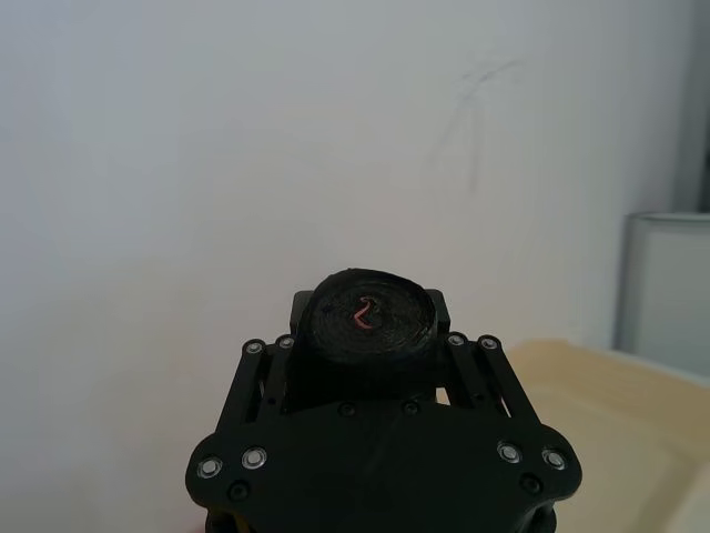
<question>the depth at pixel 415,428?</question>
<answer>About 4.9 in.</answer>
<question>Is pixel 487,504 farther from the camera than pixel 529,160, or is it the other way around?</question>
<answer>Pixel 529,160.</answer>
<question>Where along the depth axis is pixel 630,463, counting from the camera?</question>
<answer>About 19.7 in.</answer>
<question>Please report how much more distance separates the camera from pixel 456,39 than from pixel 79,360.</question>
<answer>About 5.5 in.</answer>
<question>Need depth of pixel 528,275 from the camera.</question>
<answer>About 23.5 in.</answer>
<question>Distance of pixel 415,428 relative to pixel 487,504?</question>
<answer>About 1.1 in.</answer>
